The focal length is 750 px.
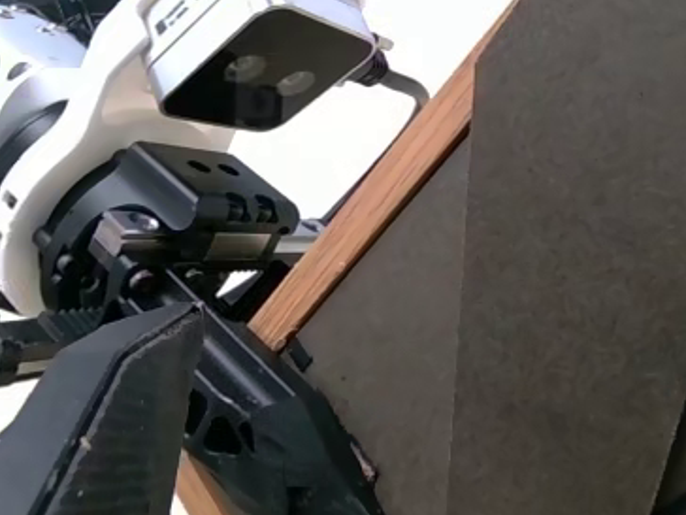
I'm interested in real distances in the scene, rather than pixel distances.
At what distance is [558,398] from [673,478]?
0.066ft

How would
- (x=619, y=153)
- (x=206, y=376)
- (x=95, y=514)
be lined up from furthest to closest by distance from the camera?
1. (x=206, y=376)
2. (x=619, y=153)
3. (x=95, y=514)

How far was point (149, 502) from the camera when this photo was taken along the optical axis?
80 millimetres

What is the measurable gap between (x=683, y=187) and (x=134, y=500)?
8.1 centimetres

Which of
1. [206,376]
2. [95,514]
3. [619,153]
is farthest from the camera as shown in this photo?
[206,376]

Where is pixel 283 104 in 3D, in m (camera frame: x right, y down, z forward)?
(-0.014, -0.037, 0.183)

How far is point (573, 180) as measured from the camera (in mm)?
107

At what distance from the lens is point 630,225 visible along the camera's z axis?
104 millimetres

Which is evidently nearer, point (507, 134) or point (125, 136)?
point (507, 134)

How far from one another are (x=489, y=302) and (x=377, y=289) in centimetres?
3.2

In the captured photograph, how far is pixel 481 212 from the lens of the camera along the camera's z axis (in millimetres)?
114

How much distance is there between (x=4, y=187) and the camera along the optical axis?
0.582ft

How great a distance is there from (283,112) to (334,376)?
0.073 meters

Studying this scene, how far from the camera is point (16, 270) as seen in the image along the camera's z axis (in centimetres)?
18.2

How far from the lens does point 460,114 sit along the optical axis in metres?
0.136

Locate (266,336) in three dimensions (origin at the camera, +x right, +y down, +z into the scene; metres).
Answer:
(-0.016, 0.017, 0.157)

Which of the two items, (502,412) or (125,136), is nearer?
(502,412)

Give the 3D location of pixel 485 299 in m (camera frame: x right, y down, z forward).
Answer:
(0.022, 0.006, 0.115)

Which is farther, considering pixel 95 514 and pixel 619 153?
pixel 619 153

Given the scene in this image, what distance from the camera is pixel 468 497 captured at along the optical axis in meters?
0.121

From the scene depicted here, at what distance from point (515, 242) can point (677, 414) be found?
0.110 feet

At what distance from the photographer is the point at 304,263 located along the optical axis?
0.155 m

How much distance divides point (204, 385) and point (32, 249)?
6.4 cm
